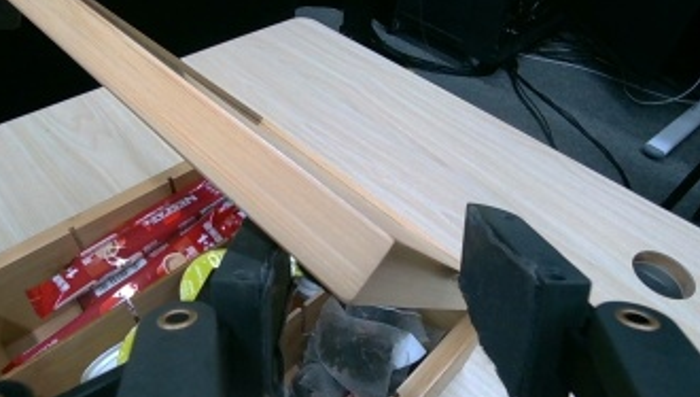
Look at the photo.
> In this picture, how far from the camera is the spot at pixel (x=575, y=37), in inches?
About 83.4in from the camera.
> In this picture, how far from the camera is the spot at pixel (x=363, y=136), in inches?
About 19.4in from the camera.
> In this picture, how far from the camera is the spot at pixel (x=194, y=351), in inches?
About 2.3in from the camera.
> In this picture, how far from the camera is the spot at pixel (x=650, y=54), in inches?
About 61.8in from the camera.
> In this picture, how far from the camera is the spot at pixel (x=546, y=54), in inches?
About 78.5in from the camera.
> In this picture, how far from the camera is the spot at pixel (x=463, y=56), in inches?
About 72.5in from the camera.
